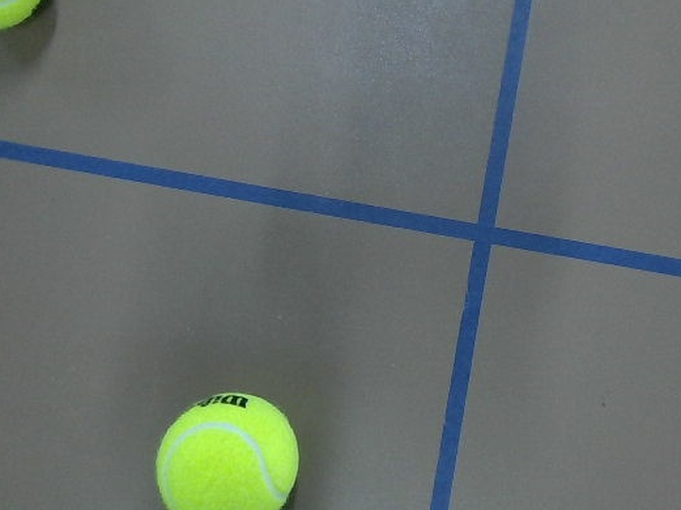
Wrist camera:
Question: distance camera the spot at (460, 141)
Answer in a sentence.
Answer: Measured from the camera, the spot at (460, 141) is 354 millimeters away.

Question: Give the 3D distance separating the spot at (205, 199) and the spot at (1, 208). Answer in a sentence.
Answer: Going straight from the spot at (205, 199) to the spot at (1, 208) covers 119 millimeters.

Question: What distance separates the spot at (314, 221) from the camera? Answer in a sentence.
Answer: From where the picture was taken, the spot at (314, 221) is about 353 millimeters away.

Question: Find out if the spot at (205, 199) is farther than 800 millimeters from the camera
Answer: no

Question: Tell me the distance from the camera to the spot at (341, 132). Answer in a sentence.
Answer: The distance between the camera and the spot at (341, 132) comes out to 357 millimeters.

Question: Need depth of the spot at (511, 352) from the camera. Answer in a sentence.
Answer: The spot at (511, 352) appears at a camera distance of 341 millimeters.

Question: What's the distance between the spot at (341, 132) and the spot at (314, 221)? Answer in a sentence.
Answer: The direct distance between the spot at (341, 132) and the spot at (314, 221) works out to 55 millimeters.

